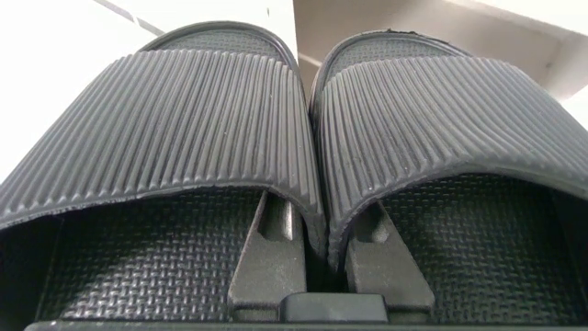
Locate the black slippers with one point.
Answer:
(211, 119)

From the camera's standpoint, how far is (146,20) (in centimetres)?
102.2
